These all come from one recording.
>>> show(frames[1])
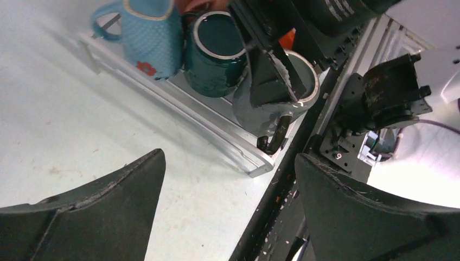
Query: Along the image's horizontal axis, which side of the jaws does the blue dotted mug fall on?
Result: Left.
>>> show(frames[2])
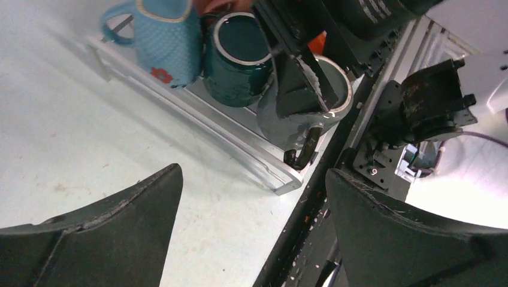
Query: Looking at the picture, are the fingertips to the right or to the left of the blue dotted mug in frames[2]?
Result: Right.
